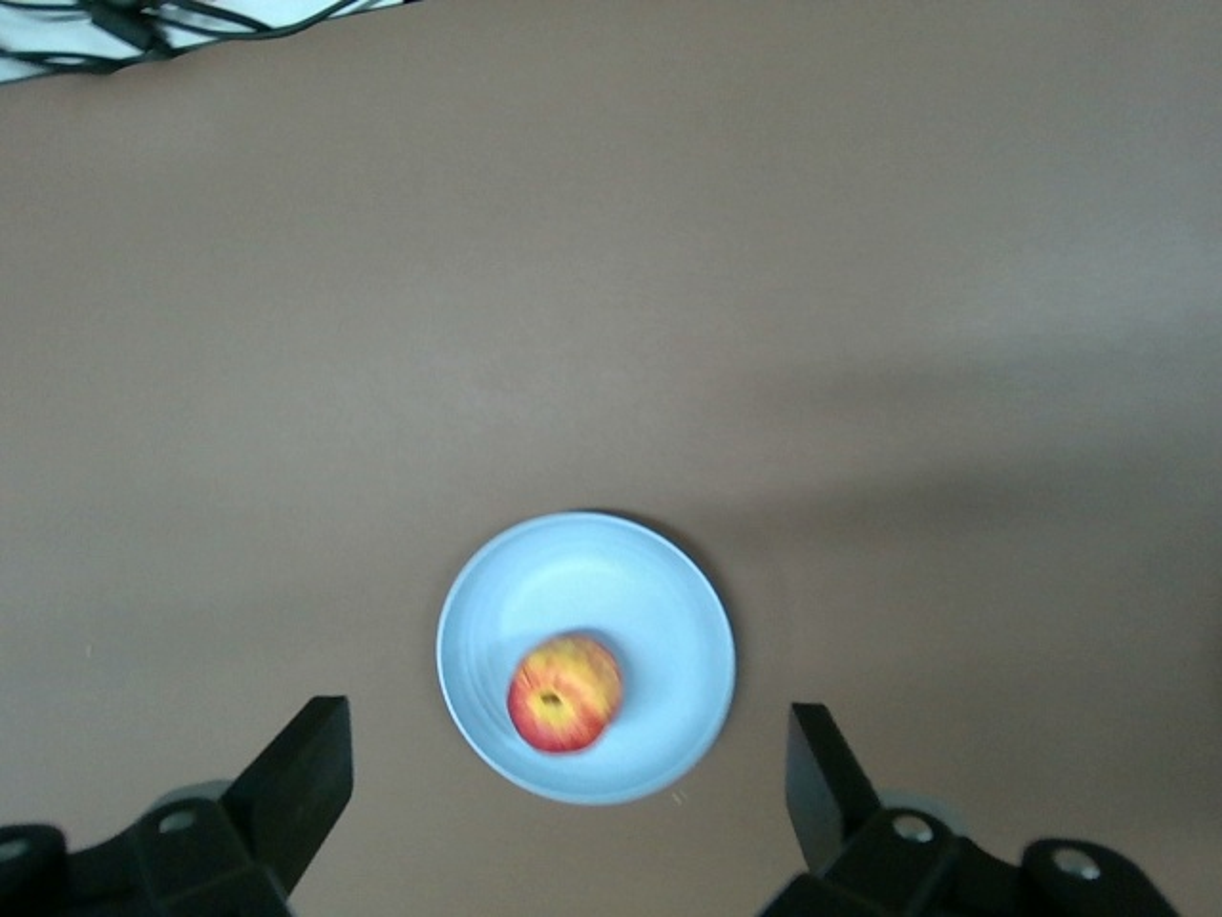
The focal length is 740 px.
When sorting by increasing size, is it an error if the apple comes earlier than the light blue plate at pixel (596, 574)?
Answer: no
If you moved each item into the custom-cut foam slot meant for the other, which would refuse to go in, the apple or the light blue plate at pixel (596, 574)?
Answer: the light blue plate
